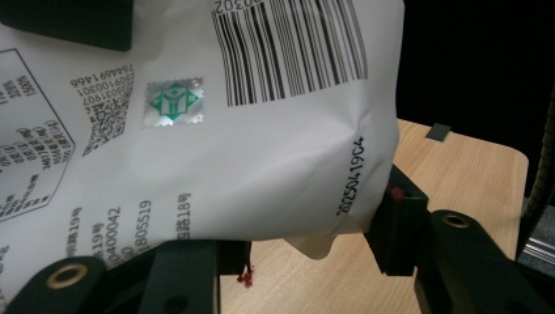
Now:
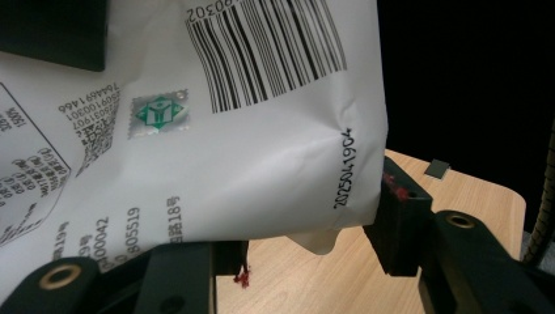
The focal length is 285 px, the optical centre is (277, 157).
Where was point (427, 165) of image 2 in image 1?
[428, 129]
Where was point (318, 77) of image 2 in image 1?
moved
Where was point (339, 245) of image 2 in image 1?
hidden
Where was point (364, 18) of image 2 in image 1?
moved
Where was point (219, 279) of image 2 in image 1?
hidden
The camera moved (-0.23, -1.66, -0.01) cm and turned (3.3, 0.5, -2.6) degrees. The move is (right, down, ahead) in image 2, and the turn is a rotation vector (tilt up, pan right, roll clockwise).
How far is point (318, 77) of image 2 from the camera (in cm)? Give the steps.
In image 1: it moved, so can't triangulate
Depth ≈ 6.1 cm
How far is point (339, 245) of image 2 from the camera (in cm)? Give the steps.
In image 1: hidden, so can't triangulate
Depth ≈ 25.7 cm
